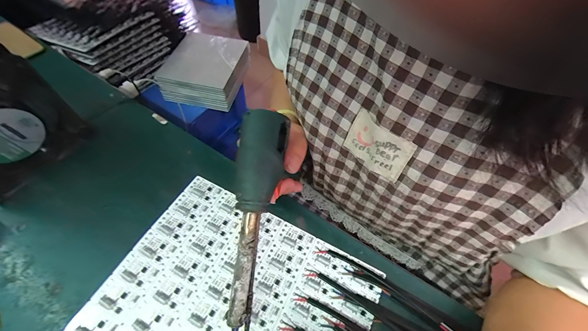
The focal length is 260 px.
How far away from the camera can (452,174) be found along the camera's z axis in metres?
0.188

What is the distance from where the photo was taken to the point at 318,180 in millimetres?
301

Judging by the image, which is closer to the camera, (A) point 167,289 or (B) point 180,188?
(A) point 167,289

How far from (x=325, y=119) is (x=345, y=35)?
0.240 feet

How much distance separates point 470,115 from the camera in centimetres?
17.3

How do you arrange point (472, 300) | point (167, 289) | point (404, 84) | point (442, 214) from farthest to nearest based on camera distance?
point (472, 300)
point (167, 289)
point (442, 214)
point (404, 84)

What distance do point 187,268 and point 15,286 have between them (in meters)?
0.156

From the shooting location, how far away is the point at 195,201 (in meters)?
0.293

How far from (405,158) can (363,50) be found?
0.097 meters

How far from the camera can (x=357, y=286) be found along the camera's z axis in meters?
0.256

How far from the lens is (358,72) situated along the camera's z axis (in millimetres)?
224

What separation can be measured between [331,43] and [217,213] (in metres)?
0.209

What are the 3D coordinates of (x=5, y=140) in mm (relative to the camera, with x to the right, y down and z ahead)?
(-288, -25, 258)

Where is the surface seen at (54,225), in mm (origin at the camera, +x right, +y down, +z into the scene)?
(-250, 63, 270)

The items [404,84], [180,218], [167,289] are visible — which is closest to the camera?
[404,84]

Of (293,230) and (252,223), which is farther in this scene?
(293,230)

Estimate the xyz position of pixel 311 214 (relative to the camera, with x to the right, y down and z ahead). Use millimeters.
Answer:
(20, 56, 298)

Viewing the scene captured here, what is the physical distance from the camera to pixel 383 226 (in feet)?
0.916

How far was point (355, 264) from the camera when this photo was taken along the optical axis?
10.51 inches

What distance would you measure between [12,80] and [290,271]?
1.098 feet

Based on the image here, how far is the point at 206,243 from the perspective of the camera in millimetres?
267

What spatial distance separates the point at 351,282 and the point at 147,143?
1.011ft

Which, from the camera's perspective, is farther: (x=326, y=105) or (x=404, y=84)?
(x=326, y=105)
